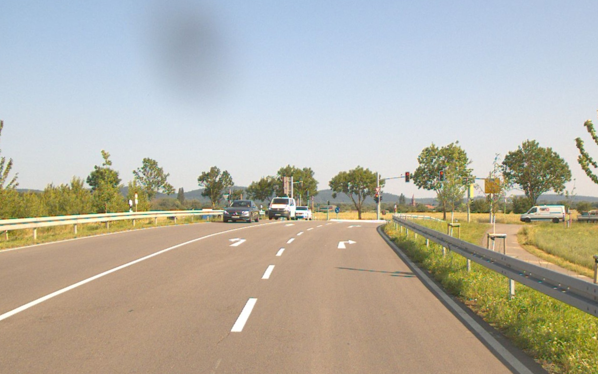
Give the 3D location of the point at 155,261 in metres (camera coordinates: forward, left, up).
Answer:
(18.22, 3.42, -1.70)

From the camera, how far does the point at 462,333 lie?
353 inches

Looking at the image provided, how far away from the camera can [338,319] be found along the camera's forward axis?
32.6 feet

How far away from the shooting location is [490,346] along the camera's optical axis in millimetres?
8232

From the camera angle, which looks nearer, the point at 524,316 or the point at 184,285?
the point at 524,316

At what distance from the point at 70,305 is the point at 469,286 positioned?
631cm

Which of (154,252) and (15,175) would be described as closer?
(154,252)

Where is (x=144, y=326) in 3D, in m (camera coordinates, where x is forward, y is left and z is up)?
(9.03, 1.82, -1.58)

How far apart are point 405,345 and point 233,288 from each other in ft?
18.4

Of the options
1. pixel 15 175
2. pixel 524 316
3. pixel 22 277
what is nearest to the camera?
pixel 524 316

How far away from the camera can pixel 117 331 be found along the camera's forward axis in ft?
28.7

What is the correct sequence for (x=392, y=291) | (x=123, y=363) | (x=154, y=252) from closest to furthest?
(x=123, y=363), (x=392, y=291), (x=154, y=252)

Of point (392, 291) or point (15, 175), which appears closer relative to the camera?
point (392, 291)

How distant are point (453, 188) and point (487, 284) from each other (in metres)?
30.6

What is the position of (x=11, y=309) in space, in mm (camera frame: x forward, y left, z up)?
(10419, 3896, -1584)

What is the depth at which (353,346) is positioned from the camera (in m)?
8.05

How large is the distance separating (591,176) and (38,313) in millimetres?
10502

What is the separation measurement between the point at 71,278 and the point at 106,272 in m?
1.30

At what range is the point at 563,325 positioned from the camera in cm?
847

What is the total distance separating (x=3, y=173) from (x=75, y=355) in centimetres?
2704

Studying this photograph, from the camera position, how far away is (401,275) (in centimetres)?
1580

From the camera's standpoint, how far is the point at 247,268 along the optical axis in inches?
663

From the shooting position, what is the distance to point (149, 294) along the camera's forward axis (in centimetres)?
1236
